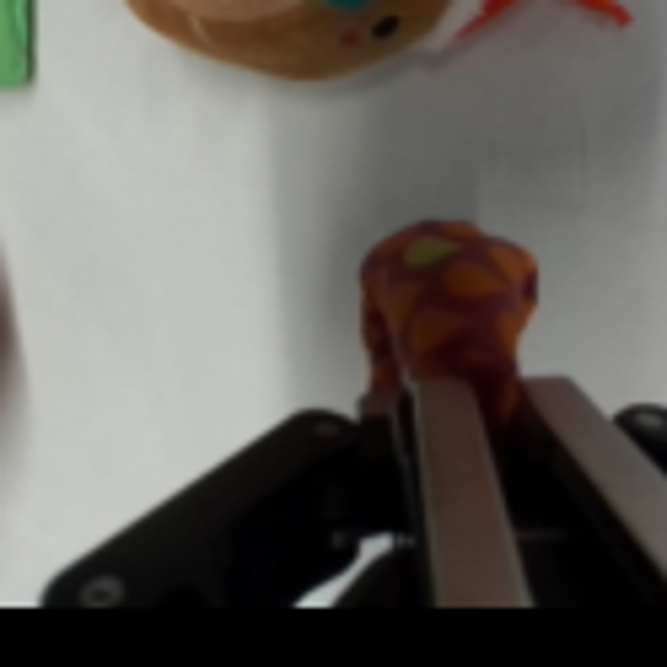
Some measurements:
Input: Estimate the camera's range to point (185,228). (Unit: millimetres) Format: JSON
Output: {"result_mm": 246}
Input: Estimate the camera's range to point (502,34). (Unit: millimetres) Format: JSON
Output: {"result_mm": 217}
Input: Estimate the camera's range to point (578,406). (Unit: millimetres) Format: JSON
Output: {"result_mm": 108}
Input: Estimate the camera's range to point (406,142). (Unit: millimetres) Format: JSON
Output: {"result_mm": 232}
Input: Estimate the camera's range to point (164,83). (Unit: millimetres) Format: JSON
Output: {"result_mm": 227}
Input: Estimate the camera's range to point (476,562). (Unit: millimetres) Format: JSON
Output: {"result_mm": 78}
